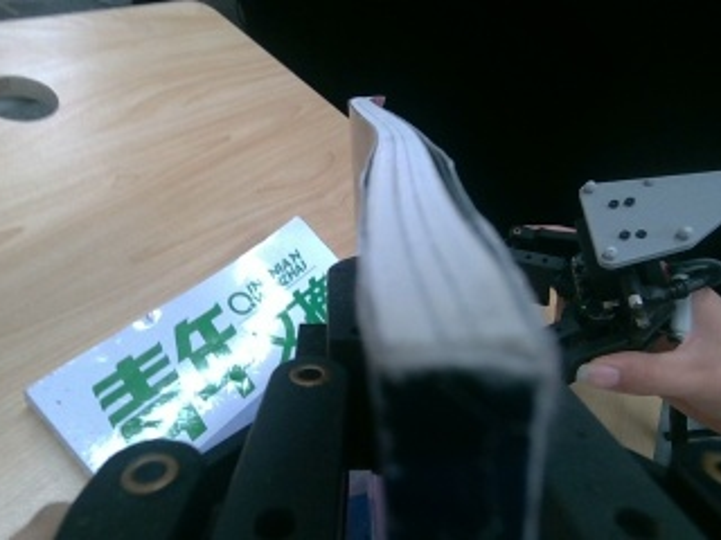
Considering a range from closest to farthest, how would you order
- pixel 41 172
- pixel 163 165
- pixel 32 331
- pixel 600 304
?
pixel 32 331 < pixel 600 304 < pixel 41 172 < pixel 163 165

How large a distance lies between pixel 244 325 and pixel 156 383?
59 mm

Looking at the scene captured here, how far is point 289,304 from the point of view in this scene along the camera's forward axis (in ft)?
0.975

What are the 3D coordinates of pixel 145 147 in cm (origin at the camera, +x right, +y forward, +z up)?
(-15.9, 35.1, 9.0)

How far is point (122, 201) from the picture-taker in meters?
0.314

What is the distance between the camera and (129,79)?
38.8 centimetres

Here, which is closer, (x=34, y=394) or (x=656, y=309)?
(x=34, y=394)

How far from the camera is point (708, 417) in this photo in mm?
276

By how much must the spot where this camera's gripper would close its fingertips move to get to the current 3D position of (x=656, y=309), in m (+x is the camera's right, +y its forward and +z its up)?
(0.151, 0.148, -0.013)

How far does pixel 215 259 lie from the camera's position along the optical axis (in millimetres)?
318

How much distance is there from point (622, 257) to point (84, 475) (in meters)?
0.274

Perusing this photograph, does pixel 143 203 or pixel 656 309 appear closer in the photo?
pixel 656 309

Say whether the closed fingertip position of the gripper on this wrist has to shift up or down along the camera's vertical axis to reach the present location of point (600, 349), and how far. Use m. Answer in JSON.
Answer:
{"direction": "down", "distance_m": 0.036}

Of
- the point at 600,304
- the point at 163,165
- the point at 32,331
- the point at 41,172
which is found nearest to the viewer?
the point at 32,331

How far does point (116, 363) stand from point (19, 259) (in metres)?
0.091

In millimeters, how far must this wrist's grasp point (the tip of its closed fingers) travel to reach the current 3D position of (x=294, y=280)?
200

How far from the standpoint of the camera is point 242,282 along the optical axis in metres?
0.293

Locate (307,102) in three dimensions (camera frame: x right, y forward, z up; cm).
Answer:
(-5.3, 47.8, 16.5)

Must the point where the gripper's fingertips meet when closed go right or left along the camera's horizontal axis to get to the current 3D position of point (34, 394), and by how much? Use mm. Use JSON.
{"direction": "left", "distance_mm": 149}

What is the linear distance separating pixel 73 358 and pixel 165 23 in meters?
0.357

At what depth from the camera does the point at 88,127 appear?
1.116ft

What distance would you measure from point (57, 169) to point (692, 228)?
0.363 meters

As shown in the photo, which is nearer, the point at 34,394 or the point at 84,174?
the point at 34,394

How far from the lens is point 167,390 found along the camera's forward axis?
0.237 m

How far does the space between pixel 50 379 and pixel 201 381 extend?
6.8cm

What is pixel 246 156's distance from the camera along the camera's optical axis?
0.392 metres

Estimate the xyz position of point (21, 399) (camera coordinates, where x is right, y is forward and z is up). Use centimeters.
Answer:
(-16.1, 22.2, -6.2)
